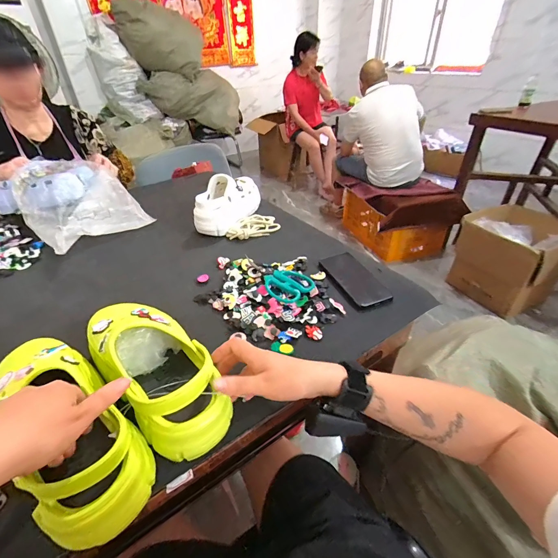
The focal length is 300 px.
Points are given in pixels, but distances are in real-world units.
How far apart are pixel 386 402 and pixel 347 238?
2057 mm

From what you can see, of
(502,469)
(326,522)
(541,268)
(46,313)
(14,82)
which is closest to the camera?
(502,469)

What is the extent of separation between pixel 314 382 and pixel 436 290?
172.6 centimetres

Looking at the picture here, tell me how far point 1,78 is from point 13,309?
0.758 m

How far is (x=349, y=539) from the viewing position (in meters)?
0.460

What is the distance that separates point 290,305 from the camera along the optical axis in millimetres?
542

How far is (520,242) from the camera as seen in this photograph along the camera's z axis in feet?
4.786

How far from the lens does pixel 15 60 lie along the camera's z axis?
87.1 cm

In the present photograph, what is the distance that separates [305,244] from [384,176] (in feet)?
5.159

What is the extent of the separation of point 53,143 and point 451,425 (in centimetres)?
138.7

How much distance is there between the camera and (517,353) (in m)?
0.682

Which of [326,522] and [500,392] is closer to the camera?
[326,522]

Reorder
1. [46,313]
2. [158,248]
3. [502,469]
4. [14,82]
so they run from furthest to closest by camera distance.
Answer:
[14,82]
[158,248]
[46,313]
[502,469]

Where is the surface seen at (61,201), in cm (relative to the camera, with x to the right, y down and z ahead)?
(-52.7, -18.8, 73.9)

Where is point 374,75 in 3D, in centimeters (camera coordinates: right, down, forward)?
(58.0, -123.0, 184.6)

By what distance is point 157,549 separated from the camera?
528 millimetres

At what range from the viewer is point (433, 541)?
26.98 inches

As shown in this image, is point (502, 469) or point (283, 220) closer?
point (502, 469)

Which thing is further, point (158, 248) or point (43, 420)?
point (158, 248)

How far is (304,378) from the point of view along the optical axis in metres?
0.337

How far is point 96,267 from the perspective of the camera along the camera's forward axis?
0.707 m

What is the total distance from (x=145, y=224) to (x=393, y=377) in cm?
75.6

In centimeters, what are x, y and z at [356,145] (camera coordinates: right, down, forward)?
(61.1, -104.5, 239.3)
